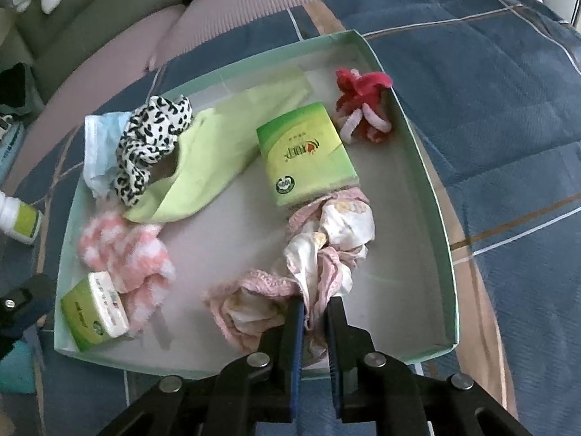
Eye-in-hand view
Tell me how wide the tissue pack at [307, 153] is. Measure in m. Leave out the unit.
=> 0.047
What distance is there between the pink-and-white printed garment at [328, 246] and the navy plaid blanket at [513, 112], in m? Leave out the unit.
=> 0.160
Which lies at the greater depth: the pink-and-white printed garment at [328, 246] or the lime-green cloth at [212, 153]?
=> lime-green cloth
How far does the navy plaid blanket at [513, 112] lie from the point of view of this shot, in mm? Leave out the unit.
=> 148
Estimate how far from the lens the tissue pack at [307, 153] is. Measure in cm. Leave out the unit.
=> 15.5
